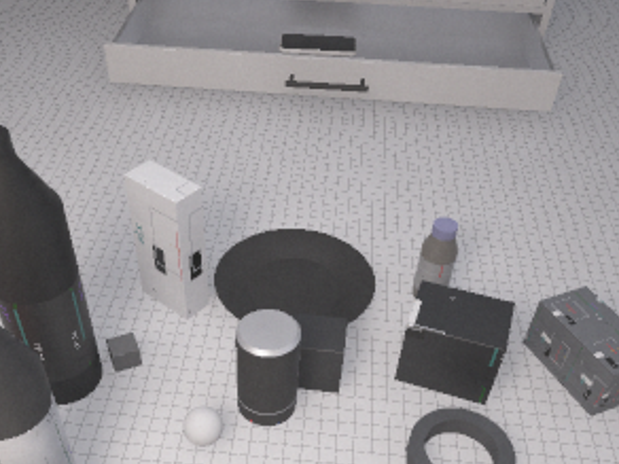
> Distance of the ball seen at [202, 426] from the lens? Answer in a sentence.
From where the picture was taken, the ball seen at [202, 426] is about 68.3 cm away.
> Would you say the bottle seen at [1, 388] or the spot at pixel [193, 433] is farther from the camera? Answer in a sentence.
Out of the bottle seen at [1, 388] and the spot at pixel [193, 433], the one further from the camera is the spot at pixel [193, 433].
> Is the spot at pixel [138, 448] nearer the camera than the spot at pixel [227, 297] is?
yes
